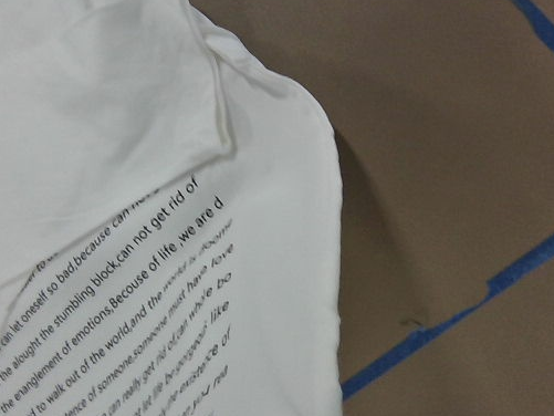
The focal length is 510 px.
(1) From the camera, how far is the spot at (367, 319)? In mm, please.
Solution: Roughly 343mm
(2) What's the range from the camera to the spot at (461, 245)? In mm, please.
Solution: Roughly 318mm
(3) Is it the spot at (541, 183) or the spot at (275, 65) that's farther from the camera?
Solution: The spot at (275, 65)
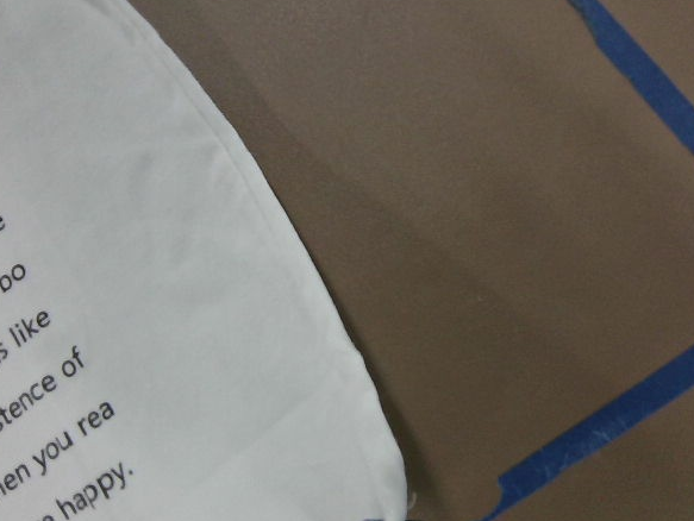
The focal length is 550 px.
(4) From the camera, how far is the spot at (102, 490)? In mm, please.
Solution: Roughly 216mm
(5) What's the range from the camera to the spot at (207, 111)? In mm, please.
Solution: Roughly 214mm
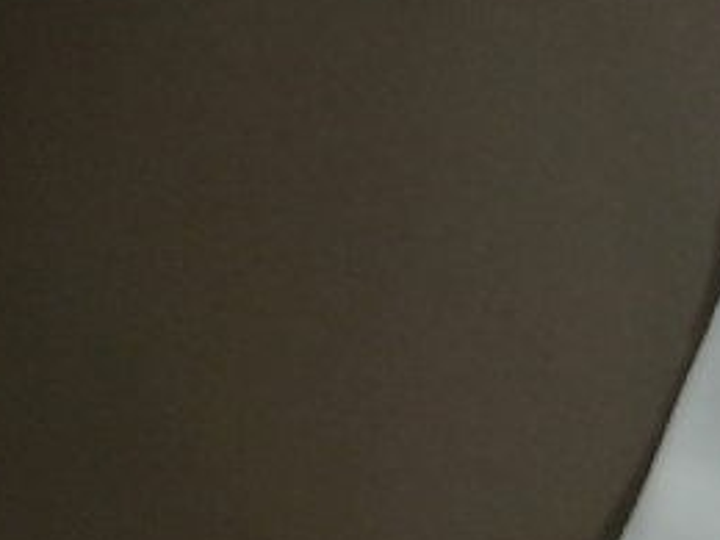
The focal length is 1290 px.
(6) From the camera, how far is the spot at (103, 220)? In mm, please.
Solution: Roughly 159mm
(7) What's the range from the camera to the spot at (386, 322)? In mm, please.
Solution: Roughly 159mm
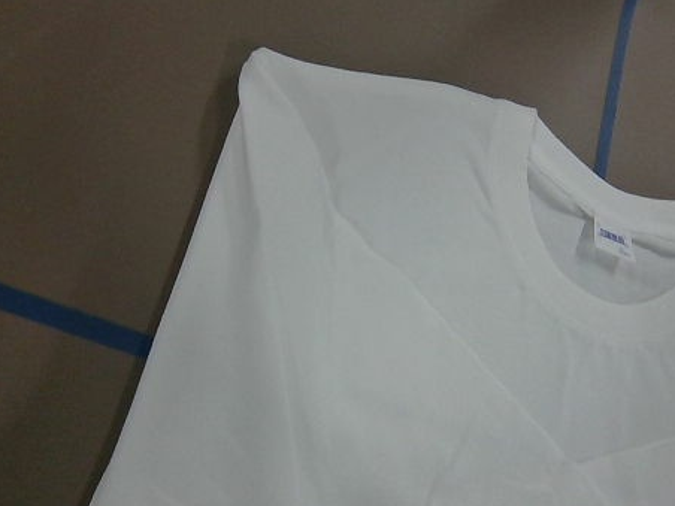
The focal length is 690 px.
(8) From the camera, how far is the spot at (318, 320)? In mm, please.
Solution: Roughly 345mm
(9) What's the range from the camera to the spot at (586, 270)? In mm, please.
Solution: Roughly 414mm
